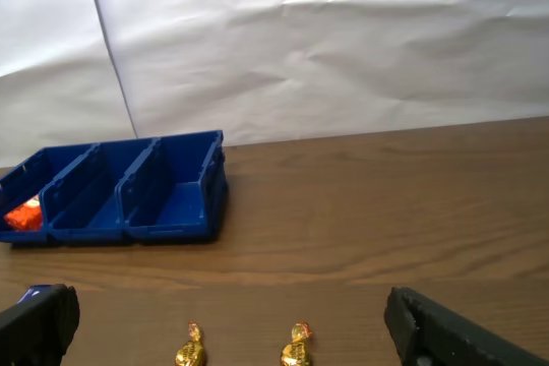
**Which way should the camera turn, left or right, for the blue three-compartment tray located at 138,188 to leave the frame before whatever is at the centre of the current view does?**
right

**Which side of the blue three-compartment tray located at 138,188 do I nudge, left or right, so it ends up farther from the middle of the image?**
right

**With a left-right mirroring error, which side of the gripper would the gold-wrapped candy located at 299,347 show up on in the camera image, left or right?**
left

